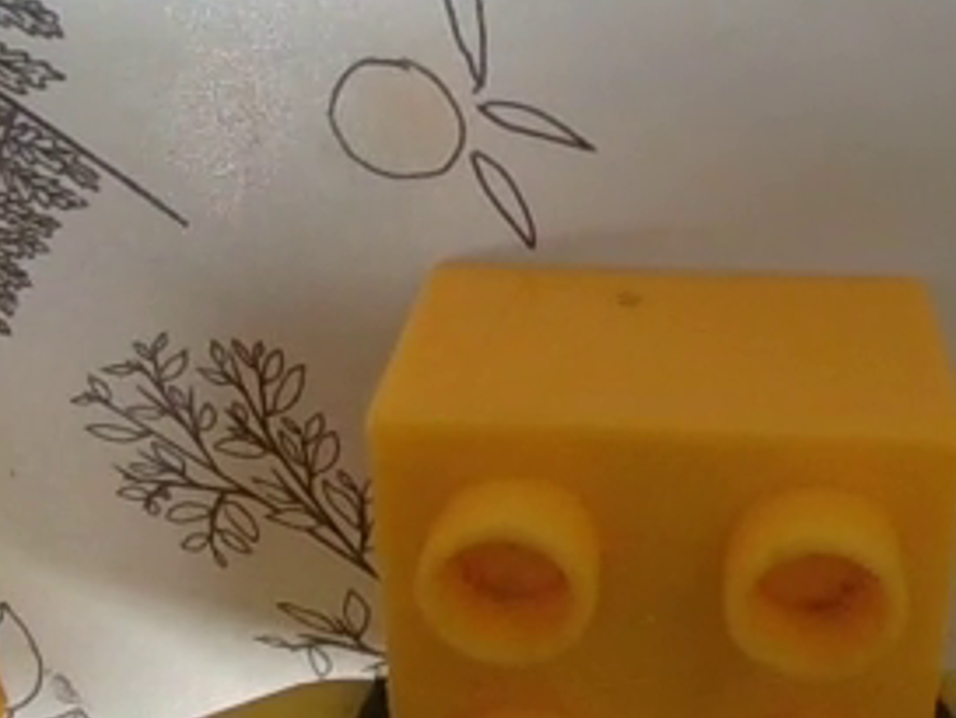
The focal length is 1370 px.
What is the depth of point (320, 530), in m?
0.10
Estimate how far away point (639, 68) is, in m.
0.08
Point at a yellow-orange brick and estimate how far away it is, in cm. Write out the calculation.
Pixel: (670, 492)
Opposite edges: (390, 663), (936, 663)
Size in the image = 936 - 390 = 546 px
Actual size ≈ 3.2 cm
Depth = focal length × actual size / size in the image = 1370 × 3.2 / 546 = 8.0 cm
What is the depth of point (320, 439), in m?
0.10
